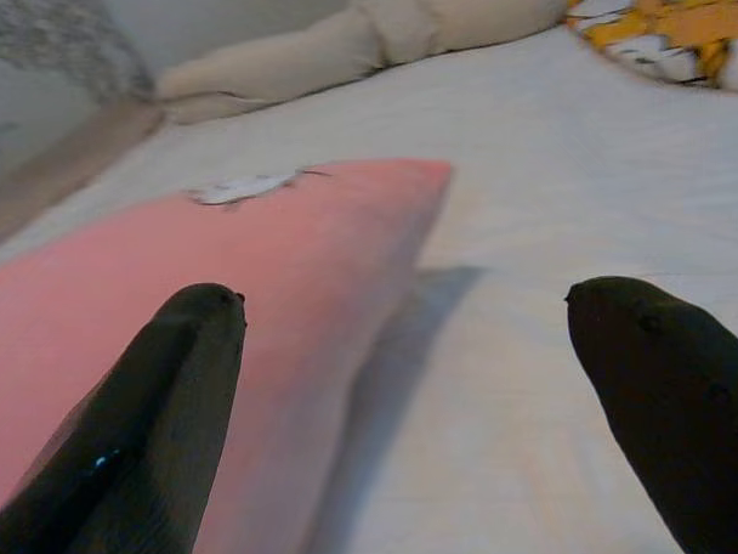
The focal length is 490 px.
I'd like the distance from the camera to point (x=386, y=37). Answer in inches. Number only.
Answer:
35.9
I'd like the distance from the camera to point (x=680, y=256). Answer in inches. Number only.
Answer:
12.6
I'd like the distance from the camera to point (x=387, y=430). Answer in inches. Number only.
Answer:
10.5
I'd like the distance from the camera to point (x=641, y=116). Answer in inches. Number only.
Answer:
19.9
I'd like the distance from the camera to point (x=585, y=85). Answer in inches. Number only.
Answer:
24.3
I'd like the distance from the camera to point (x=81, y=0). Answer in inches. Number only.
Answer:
40.4
